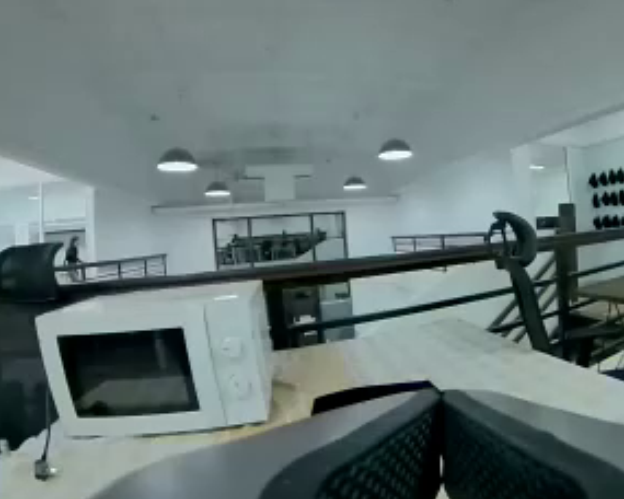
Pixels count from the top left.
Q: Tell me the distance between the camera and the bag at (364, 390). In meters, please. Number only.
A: 0.69
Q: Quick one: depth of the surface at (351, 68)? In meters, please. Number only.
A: 3.97
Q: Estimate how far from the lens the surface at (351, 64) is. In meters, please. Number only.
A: 3.88
